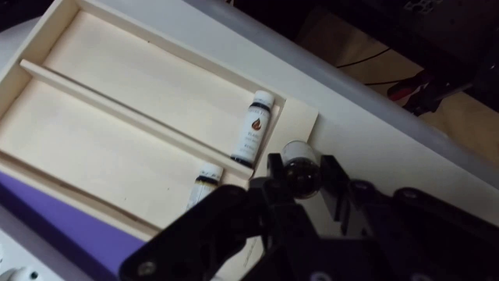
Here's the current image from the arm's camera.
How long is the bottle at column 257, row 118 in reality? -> I make the bottle at column 257, row 118 about 3.2 in.
